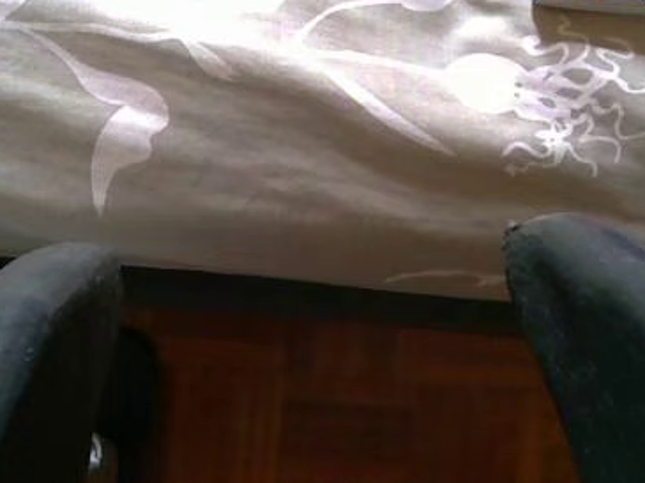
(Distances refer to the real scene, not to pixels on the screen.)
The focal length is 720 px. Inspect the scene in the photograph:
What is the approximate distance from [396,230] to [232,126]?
0.252ft

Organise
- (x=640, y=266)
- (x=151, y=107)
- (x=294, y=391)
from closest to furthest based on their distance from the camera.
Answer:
(x=640, y=266), (x=151, y=107), (x=294, y=391)

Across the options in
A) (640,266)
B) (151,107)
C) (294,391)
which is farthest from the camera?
(294,391)

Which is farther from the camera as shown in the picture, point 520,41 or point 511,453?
point 511,453

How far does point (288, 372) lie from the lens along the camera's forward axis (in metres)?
0.676

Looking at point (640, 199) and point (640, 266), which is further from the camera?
point (640, 199)

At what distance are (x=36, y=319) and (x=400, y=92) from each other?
0.189 m

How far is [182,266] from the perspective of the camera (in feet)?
1.016

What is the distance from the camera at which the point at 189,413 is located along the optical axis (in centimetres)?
66.7

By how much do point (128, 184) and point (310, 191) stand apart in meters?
0.066

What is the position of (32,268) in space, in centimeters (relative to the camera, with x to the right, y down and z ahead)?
(-3.3, 0.3, 8.1)

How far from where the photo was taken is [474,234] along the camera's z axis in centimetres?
27.8

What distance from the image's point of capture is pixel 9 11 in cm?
23.0

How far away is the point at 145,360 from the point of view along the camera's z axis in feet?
2.142

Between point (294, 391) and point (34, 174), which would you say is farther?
point (294, 391)

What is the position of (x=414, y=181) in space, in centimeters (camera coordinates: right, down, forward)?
(3.3, -2.2, 25.6)

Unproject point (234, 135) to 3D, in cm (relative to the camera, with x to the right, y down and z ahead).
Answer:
(-3.1, -3.7, 24.4)

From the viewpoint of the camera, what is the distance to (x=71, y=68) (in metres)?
0.234

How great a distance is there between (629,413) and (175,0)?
0.205 m

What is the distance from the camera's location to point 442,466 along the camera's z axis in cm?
70.0

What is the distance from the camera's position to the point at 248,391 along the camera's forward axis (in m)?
0.673

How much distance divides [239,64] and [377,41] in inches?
1.88
